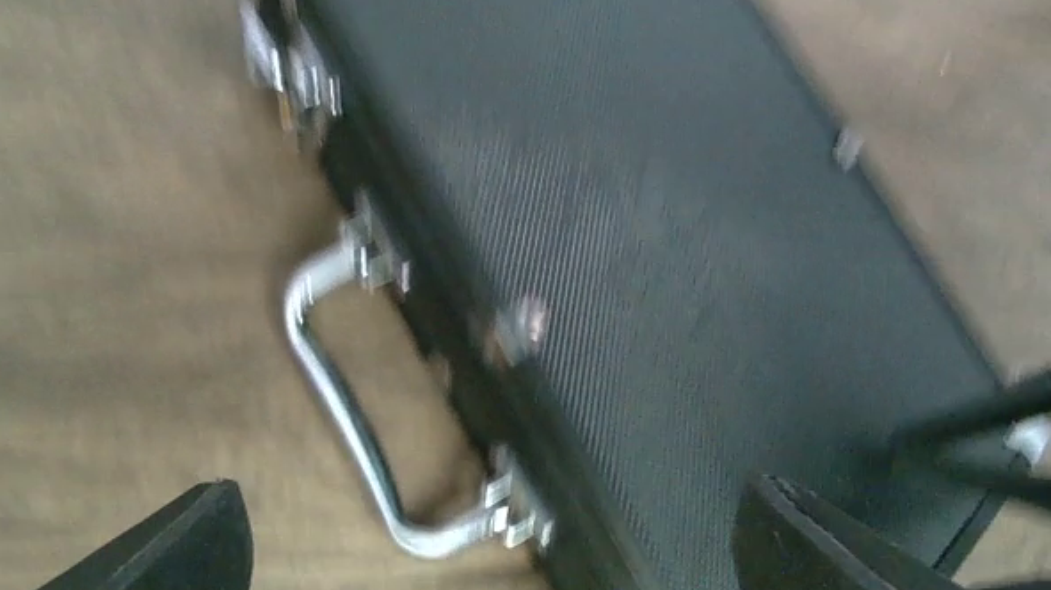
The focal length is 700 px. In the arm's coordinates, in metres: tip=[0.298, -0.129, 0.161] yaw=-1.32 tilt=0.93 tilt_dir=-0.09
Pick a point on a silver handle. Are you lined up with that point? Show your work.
Silver handle: at (361, 260)
Where the gripper would land if lowered straight down: (307, 556)
Gap right in the image ≈ 0.008 m
Gap up in the image ≈ 0.094 m
Image right, in the arm's axes = (cos(yaw), sin(yaw)) = (cos(-1.32), sin(-1.32)) = (0.248, -0.969)
Image up, in the arm's axes = (-sin(yaw), cos(yaw)) = (0.969, 0.248)
Move = gap right × image right + gap up × image up = 0.008 × (0.248, -0.969) + 0.094 × (0.969, 0.248) = (0.093, 0.016) m
New position = tip + move = (0.298, -0.129) + (0.093, 0.016) = (0.391, -0.113) m
Distance to move = √(0.093² + 0.016²) = 0.094 m
Lined up (within 0.02 m)? 0.094 ≥ 0.02, so no
